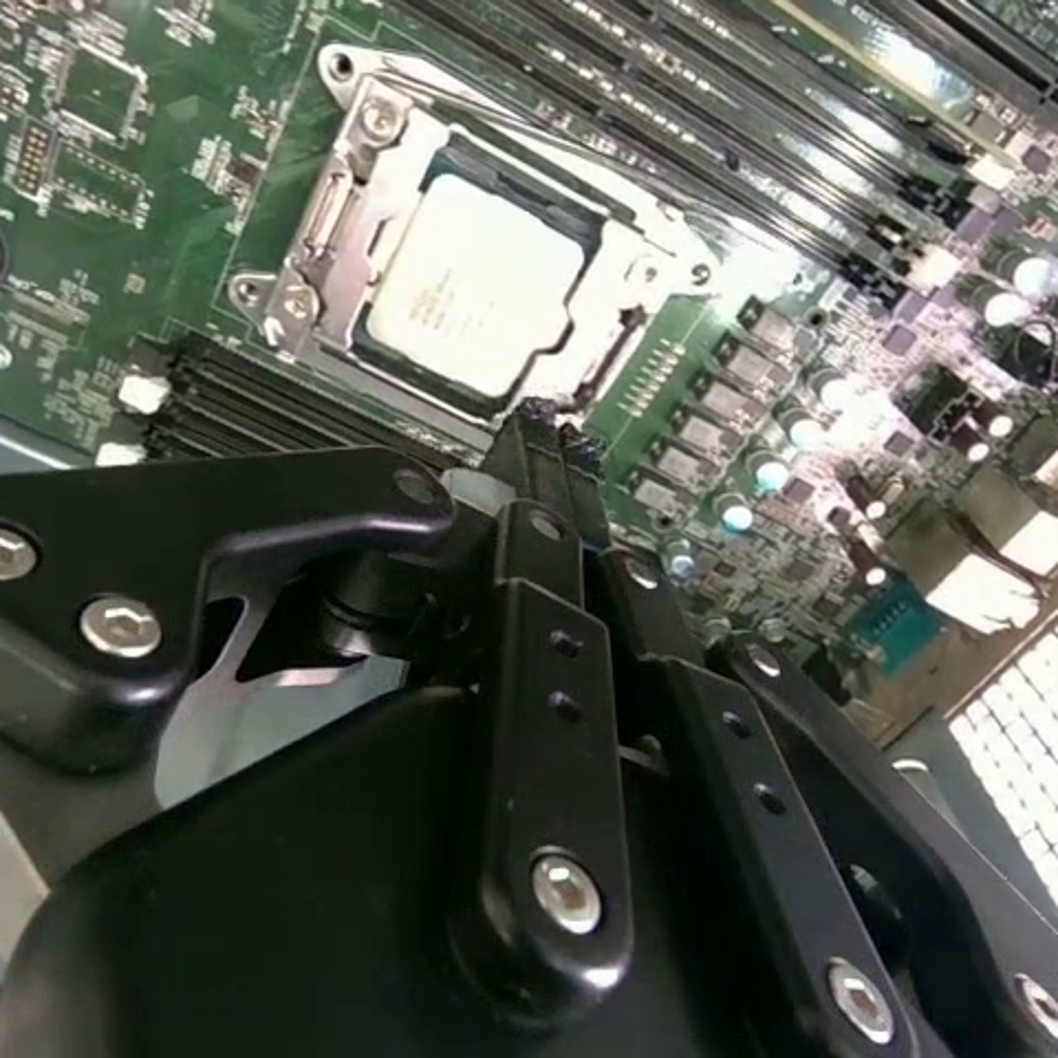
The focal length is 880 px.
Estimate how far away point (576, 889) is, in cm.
6.4
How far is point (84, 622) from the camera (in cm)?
7.0
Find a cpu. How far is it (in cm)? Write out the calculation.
Location: (472, 274)
Opposite edges: (430, 372), (524, 209)
Span in the image = sqrt((524 - 430)^2 + (372 - 209)^2) = 188 px
True span ≈ 4.4 cm
Distance from the camera = focal length * true span / span in the image = 880 * 4.4 / 188 = 20.6 cm
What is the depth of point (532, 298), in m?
0.204
